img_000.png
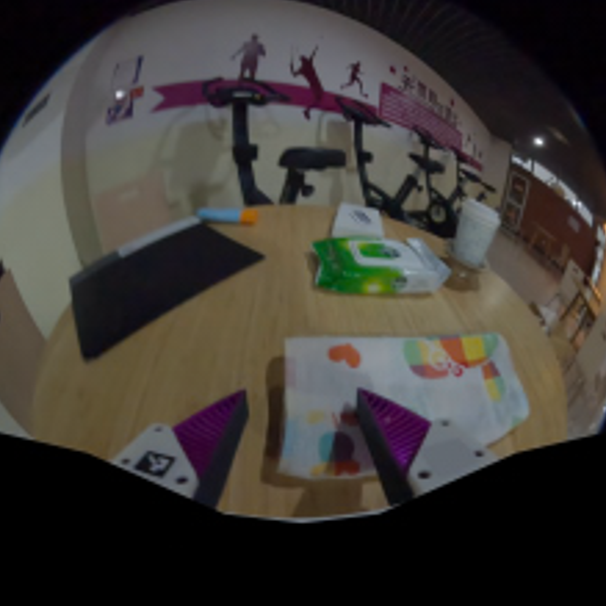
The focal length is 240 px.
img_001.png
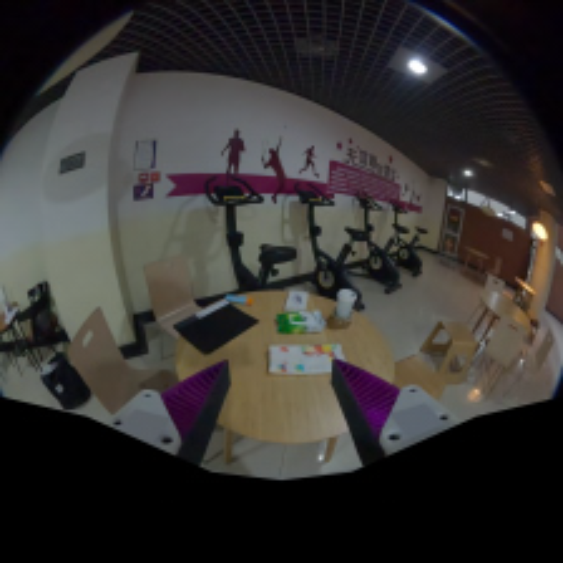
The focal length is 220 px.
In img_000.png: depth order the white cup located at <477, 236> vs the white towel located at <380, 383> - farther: the white cup
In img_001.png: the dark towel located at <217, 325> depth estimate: 92.7 centimeters
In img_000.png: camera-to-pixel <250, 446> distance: 16.6 centimeters
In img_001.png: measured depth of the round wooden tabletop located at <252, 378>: 68.7 centimeters
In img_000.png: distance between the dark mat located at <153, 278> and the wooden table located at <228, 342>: 17.9 centimeters
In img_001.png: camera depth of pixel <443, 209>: 550.3 centimeters
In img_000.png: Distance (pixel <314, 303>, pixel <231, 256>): 16.9 centimeters
